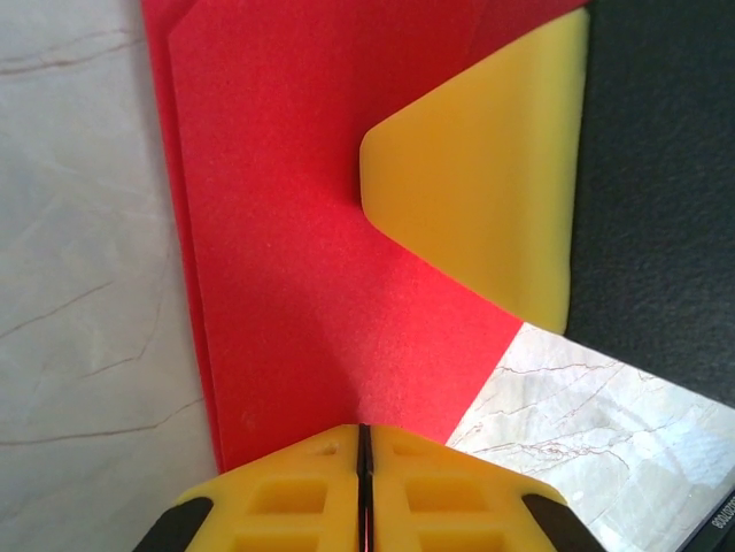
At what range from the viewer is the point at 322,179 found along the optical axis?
0.074 metres

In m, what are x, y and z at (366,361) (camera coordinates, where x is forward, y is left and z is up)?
(0.091, -0.001, -0.017)

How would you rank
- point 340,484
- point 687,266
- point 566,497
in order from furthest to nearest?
1. point 566,497
2. point 340,484
3. point 687,266

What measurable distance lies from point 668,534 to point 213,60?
317 millimetres

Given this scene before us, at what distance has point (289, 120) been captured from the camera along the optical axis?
2.70 inches

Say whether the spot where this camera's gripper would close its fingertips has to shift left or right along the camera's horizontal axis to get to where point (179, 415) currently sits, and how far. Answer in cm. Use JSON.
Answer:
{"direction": "left", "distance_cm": 3.0}

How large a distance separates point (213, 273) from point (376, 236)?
0.100 feet

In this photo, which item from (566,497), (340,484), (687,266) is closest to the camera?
(687,266)

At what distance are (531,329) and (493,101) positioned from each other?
3.34 inches

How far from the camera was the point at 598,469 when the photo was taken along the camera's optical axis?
171 millimetres

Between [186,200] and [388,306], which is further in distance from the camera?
[388,306]

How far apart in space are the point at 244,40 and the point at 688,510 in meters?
0.331

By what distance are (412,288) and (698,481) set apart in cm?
27.0

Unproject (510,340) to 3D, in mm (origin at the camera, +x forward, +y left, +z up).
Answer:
(117, -39, -16)

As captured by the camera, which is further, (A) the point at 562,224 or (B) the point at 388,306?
(B) the point at 388,306

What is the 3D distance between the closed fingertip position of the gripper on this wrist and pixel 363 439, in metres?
0.013

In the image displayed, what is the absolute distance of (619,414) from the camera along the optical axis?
6.66 inches

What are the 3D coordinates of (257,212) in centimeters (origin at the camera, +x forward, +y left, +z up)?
(6.9, 1.6, 1.0)

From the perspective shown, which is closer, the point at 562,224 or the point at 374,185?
the point at 562,224

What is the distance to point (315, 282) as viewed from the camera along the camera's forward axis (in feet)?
0.260

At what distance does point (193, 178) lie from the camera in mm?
63

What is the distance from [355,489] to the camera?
0.065m

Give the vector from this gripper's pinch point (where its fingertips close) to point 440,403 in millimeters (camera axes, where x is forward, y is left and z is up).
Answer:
(14, -18, 5)

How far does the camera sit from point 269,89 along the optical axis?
0.215ft

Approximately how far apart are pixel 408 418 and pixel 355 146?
6.1 centimetres

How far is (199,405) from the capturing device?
7.3 cm

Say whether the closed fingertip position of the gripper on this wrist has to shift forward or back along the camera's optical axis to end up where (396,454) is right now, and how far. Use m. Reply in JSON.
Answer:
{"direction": "back", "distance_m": 0.018}
